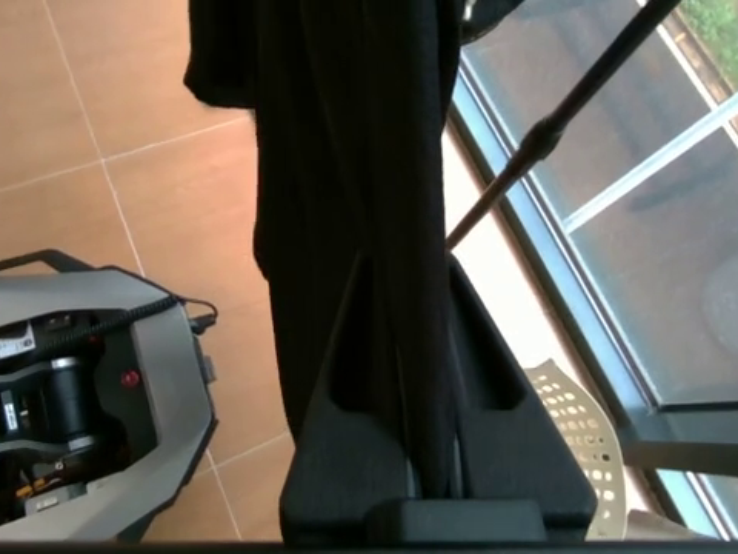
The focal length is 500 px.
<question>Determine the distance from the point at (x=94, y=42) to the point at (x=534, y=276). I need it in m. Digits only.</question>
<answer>1.35</answer>
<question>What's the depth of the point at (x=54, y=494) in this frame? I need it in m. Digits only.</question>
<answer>0.89</answer>
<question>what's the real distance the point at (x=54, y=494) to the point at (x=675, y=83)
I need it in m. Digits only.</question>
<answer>1.43</answer>
